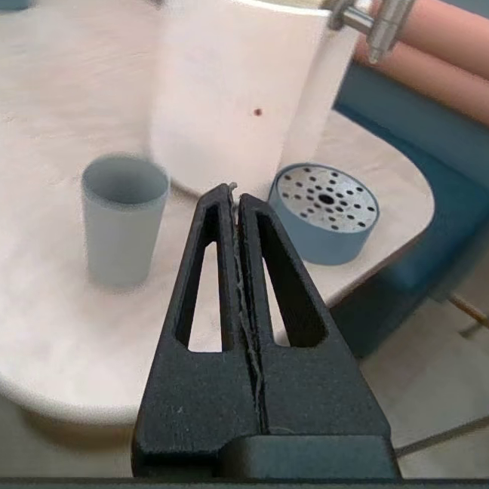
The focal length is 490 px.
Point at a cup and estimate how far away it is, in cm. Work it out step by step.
Pixel: (126, 182)
Opposite edges: (101, 284), (132, 155)
Size in the image = sqrt((132 - 101)^2 + (284 - 155)^2) = 133 px
Actual size ≈ 12.7 cm
Depth = focal length * actual size / size in the image = 490 * 12.7 / 133 = 46.8 cm
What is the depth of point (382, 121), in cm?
147.2
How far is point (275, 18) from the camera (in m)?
0.43
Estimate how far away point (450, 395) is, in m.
1.34
